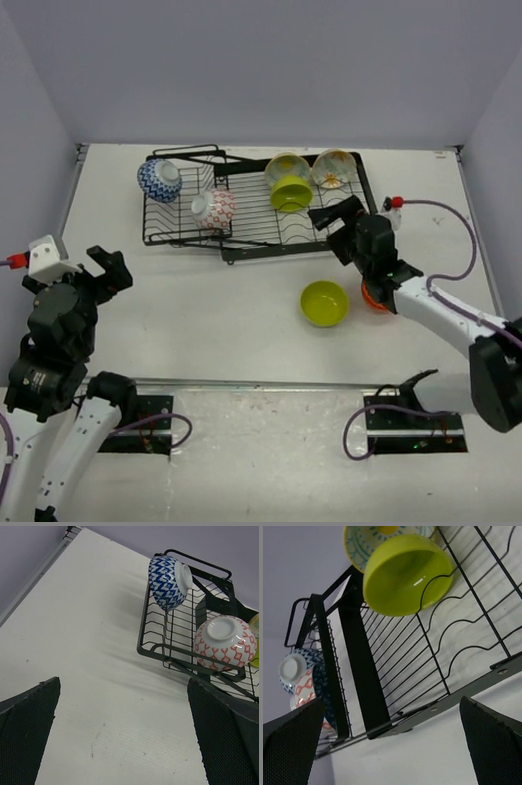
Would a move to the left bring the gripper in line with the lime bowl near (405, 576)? Nope.
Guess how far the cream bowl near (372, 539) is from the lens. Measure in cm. 33.6 cm.
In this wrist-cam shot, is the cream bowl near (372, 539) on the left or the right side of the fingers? Left.
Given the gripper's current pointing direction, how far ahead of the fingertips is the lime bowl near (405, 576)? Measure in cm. 20.3 cm.
